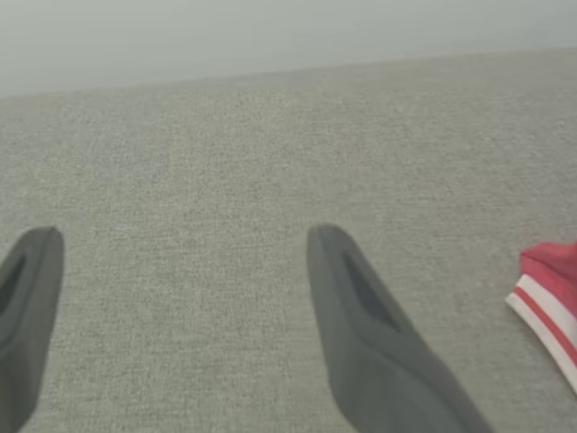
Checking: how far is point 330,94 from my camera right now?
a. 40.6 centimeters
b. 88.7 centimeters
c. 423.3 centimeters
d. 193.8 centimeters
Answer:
a
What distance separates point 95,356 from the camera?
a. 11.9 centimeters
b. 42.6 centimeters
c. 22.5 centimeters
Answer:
c
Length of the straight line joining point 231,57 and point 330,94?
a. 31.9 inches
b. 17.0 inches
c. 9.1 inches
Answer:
c
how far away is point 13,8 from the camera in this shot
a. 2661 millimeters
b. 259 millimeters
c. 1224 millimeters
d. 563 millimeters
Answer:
d
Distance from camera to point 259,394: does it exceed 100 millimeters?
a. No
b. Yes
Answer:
b
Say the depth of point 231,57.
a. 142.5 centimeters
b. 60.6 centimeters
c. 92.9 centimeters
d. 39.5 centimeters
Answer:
b
